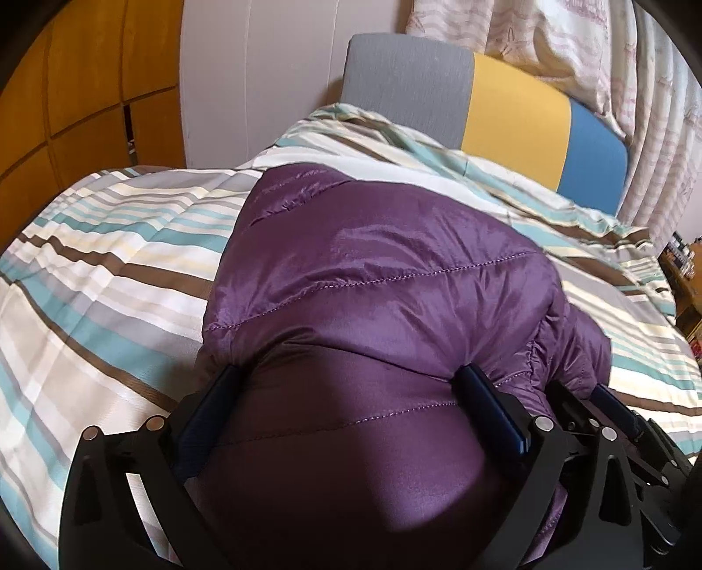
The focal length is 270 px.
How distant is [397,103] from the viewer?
0.65m

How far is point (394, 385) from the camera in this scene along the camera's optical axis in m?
0.09

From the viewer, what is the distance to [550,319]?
116 mm

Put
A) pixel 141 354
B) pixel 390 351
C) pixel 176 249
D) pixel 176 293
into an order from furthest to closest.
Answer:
pixel 176 249
pixel 176 293
pixel 141 354
pixel 390 351

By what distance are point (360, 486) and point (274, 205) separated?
0.13 meters

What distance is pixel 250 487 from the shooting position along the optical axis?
0.210 ft

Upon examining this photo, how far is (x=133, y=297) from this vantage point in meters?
0.17

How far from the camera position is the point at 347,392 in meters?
0.09

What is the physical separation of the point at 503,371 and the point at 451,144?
2.561 ft

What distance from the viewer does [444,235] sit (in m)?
0.11

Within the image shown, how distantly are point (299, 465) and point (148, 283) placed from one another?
0.643 feet

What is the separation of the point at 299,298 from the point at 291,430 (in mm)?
49

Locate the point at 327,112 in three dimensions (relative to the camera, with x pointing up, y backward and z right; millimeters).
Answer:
(528, -664, -71)

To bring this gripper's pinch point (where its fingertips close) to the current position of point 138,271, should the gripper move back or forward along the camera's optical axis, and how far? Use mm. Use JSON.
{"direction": "forward", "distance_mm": 55}

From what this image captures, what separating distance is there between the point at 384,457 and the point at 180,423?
2.58 inches

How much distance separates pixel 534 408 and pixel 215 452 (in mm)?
141

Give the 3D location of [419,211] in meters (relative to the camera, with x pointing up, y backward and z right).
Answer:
(0.035, -0.111, 0.029)

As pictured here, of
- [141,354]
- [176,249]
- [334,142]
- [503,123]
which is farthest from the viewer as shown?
[503,123]

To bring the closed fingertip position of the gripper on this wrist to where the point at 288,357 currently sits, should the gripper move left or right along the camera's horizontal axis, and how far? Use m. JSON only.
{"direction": "left", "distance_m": 0.023}

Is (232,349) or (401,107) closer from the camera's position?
(232,349)

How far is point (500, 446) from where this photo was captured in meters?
0.07

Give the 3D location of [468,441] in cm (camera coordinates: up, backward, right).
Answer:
(-5.1, -7.7, 4.0)

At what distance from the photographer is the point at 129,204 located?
0.26 meters

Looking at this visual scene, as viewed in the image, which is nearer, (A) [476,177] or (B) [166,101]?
(A) [476,177]

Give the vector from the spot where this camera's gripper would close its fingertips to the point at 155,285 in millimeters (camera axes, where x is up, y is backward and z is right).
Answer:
(41, -47, -159)

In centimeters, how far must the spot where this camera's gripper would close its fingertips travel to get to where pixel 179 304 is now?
13.4

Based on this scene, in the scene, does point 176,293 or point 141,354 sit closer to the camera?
point 141,354
